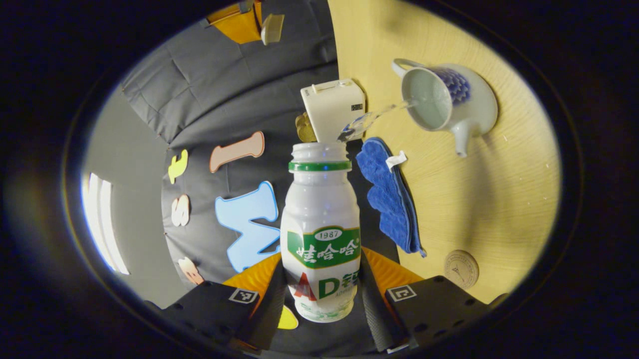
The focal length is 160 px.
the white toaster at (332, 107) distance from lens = 0.360 m.
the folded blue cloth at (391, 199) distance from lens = 0.314 m.
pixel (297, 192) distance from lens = 0.094 m.
